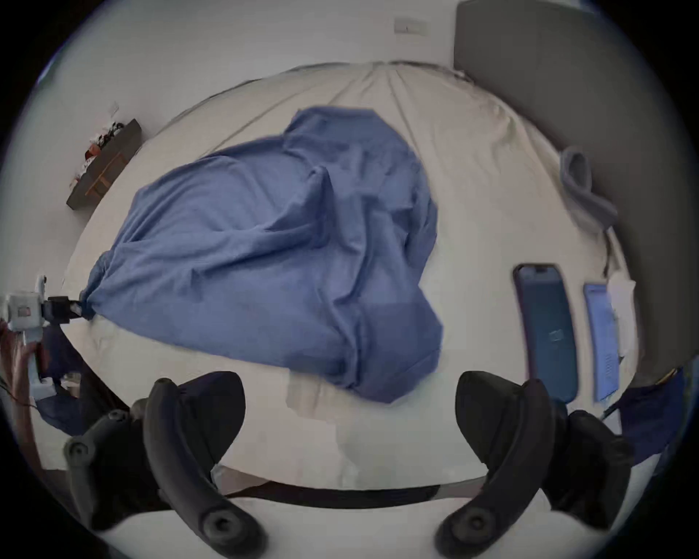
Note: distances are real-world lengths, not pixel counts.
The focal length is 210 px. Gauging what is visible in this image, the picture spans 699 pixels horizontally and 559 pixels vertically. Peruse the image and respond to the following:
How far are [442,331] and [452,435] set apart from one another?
3.88 inches

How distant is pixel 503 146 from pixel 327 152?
0.384m

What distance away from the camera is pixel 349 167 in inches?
10.45

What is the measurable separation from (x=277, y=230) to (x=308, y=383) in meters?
0.155

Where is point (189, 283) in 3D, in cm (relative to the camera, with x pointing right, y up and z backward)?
(-19.1, -0.4, -20.0)

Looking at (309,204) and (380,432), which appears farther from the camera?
(309,204)

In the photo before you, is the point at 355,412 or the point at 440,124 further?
the point at 440,124

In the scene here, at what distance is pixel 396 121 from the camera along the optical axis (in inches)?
13.31

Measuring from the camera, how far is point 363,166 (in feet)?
0.879

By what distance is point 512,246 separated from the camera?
0.674 ft

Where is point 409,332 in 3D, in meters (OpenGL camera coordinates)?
(0.050, -0.044, -0.166)

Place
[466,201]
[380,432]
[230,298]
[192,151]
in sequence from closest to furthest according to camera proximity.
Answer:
[380,432], [230,298], [466,201], [192,151]

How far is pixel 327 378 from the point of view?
163 mm

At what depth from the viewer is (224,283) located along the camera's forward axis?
0.202 m

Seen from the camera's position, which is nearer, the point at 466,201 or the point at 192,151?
the point at 466,201

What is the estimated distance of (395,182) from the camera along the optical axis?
0.252 m

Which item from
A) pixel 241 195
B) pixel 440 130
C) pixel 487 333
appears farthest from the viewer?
pixel 440 130

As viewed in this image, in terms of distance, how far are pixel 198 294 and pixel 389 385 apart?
222 mm

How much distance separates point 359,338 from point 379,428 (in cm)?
8.0

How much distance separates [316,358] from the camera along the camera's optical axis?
16.7cm

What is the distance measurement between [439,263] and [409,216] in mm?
65

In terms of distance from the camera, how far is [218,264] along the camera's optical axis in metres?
0.207

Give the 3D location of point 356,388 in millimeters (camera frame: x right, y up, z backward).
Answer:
(6, -90, -157)
